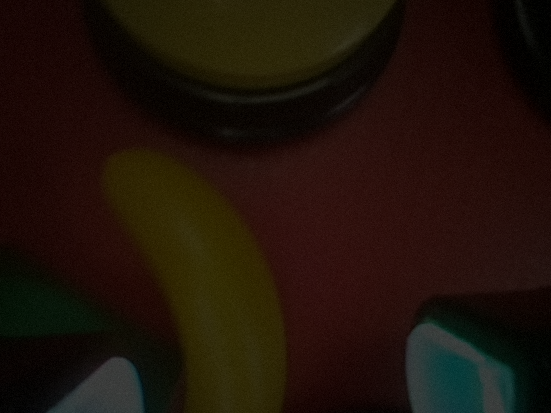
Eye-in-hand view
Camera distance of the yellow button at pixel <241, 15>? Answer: 6.8 centimetres
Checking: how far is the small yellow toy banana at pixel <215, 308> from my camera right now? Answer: 8.1 centimetres
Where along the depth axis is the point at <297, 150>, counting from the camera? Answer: 10.3 centimetres
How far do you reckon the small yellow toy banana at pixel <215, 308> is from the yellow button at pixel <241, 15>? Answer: 6.1 centimetres
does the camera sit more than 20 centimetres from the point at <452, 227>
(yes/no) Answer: No
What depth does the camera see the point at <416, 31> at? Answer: 10.8 centimetres
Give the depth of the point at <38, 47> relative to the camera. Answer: 9.5 centimetres
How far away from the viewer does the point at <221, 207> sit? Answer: 9.0 centimetres
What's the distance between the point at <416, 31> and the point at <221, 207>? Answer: 8.0 centimetres
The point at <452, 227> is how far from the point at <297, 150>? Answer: 5.4 centimetres
